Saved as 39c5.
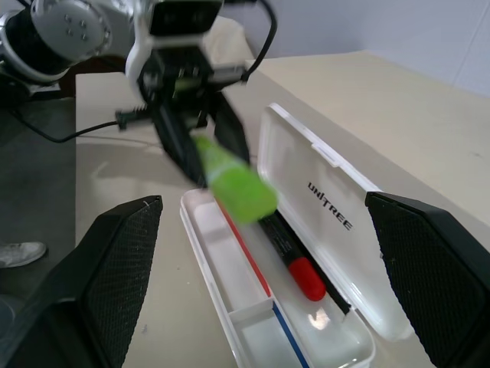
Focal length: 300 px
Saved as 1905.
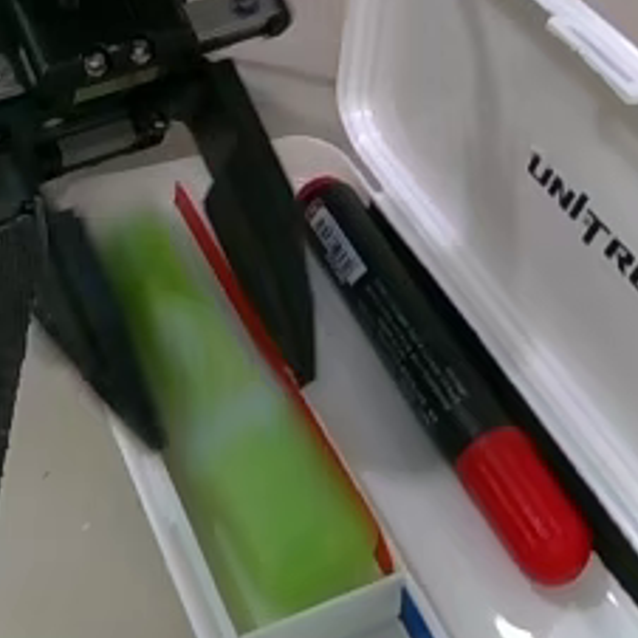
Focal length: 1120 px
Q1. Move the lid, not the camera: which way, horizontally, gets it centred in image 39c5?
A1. left

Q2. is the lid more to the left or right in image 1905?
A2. right

